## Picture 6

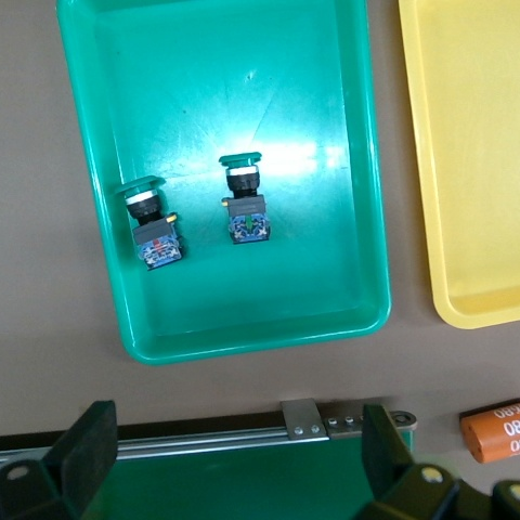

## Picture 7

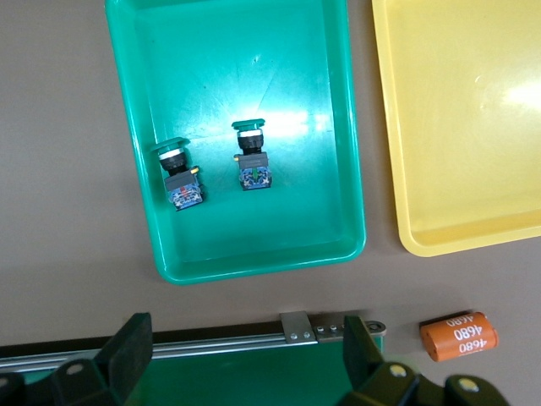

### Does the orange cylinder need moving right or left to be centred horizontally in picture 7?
left

